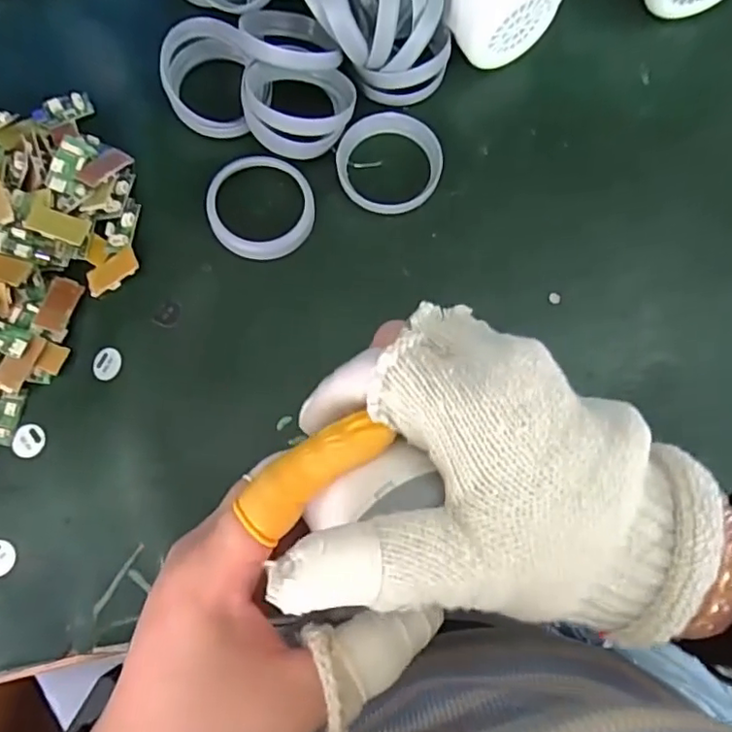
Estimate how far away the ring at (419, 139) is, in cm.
33.9
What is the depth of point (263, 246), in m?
0.327
